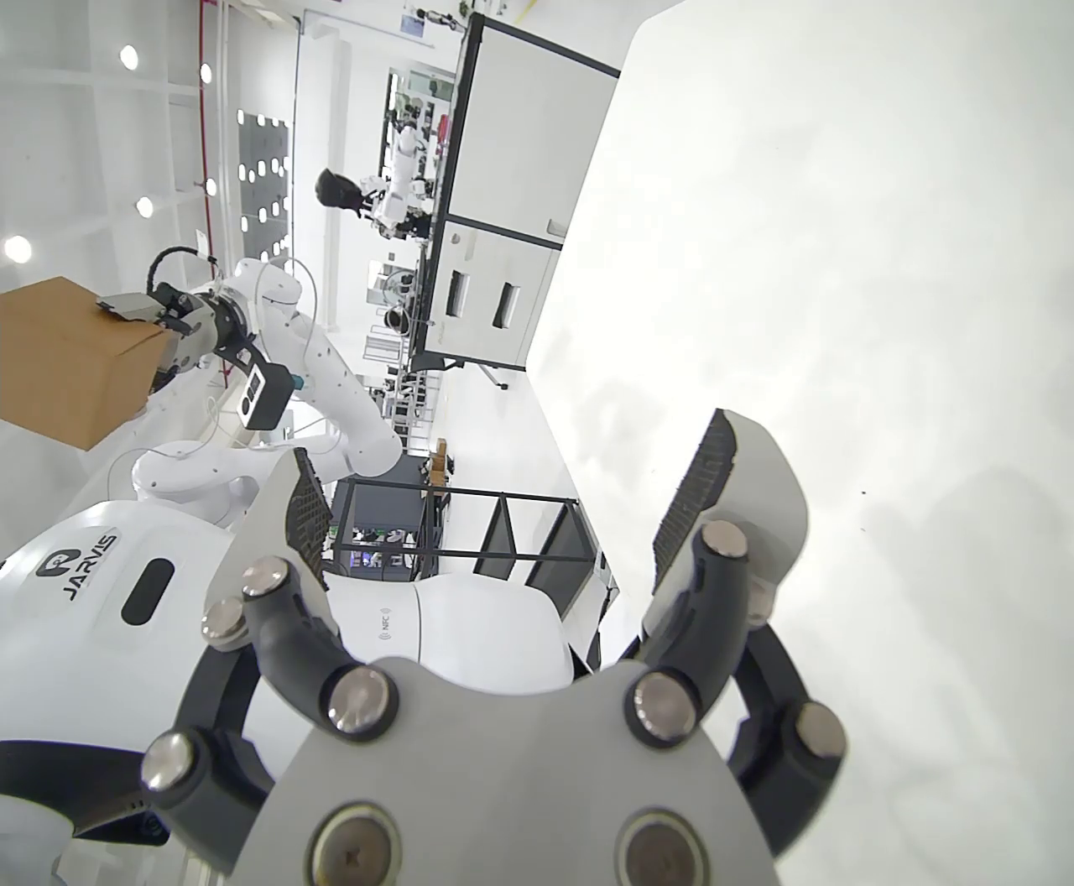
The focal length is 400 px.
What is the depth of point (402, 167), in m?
1.70
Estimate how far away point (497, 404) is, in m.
3.48
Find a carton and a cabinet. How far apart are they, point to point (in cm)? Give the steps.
Carton: pixel (75, 370), depth ≈ 24.9 cm
Cabinet: pixel (495, 276), depth ≈ 99.6 cm
Gap in the image plane ≈ 41.6 cm
Depth gap = 99.6 - 24.9 = 74.7 cm
Total distance = √(gap in the image plane² + depth gap²) = √(41.6² + 74.7²) = 85.5 cm
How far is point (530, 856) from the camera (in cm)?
4.4
